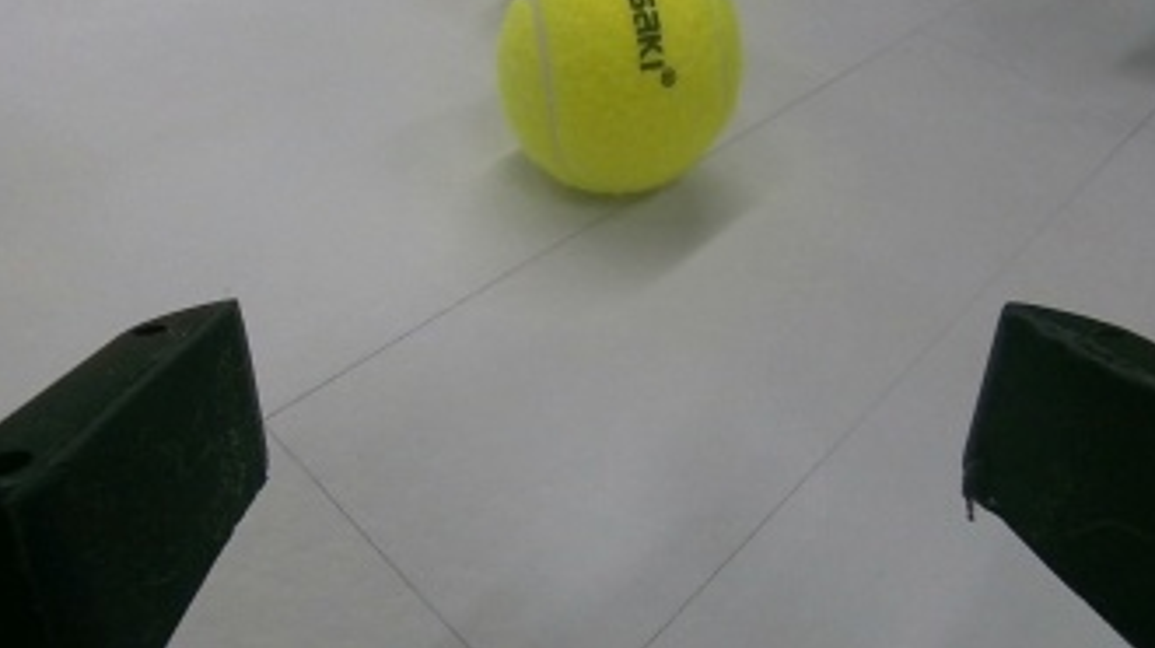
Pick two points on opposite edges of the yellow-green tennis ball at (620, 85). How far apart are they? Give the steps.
True span ≈ 6.1 cm
Opposite edges: (502, 85), (736, 85)
Apparent span = 736 - 502 = 234 px
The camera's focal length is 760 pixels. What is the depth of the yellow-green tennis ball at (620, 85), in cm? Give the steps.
Distance from the camera = focal length · true span / apparent span = 760 · 6.1 / 234 = 19.8 cm
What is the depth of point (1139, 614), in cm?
7.0
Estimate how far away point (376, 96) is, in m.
0.250
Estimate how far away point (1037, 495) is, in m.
0.080
